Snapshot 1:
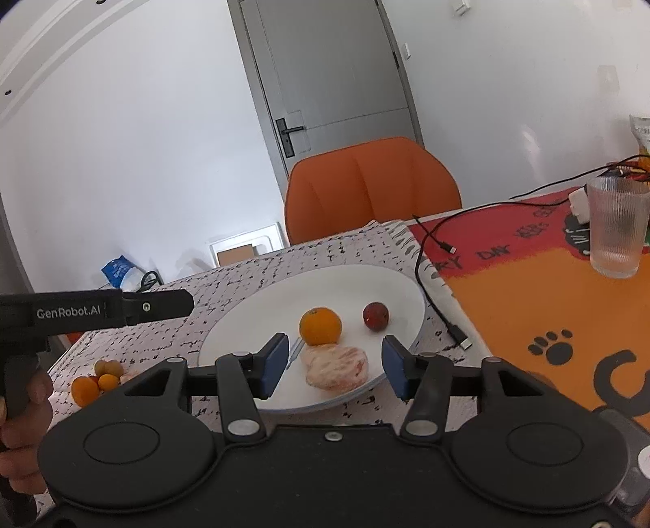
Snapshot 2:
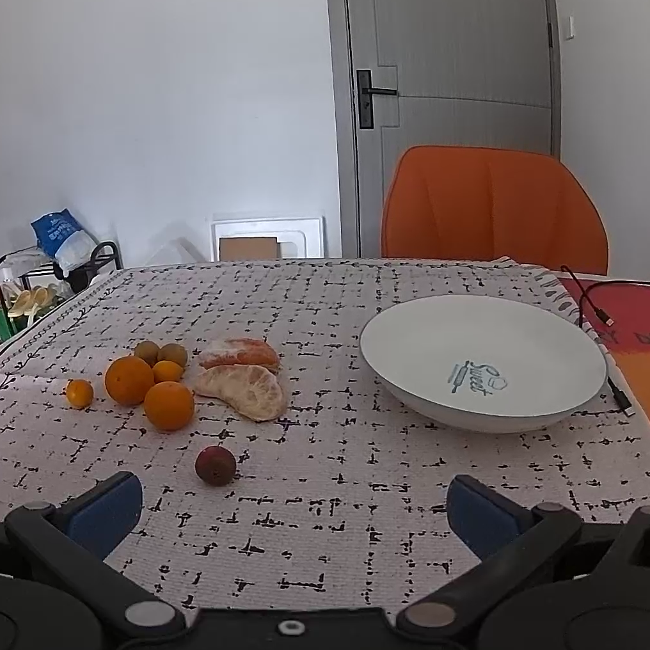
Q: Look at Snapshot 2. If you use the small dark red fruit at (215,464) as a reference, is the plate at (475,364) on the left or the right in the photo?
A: right
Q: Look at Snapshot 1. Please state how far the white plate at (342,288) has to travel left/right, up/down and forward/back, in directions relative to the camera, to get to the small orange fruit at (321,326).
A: left: 0.019 m, down: 0.029 m, back: 0.069 m
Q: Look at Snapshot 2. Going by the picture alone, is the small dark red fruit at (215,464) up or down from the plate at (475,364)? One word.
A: down
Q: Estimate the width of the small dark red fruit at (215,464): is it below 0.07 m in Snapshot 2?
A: yes
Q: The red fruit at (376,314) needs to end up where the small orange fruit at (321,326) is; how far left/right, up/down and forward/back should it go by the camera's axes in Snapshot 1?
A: left: 0.048 m, down: 0.010 m, back: 0.005 m
